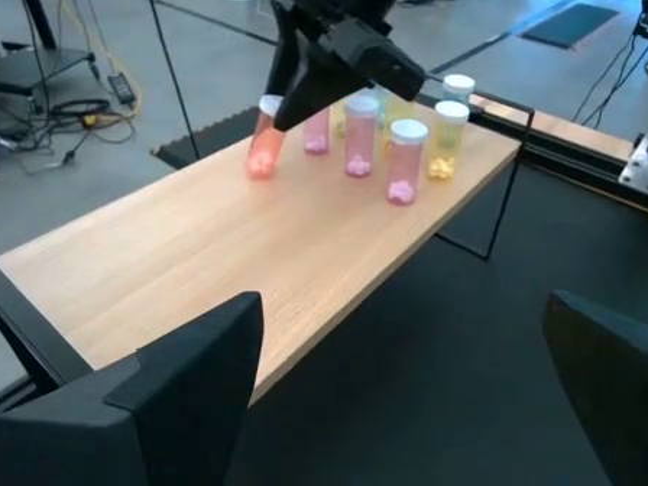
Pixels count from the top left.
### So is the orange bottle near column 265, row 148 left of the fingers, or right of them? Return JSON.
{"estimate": "left"}

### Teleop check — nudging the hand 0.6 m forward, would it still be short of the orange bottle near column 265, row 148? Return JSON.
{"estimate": false}

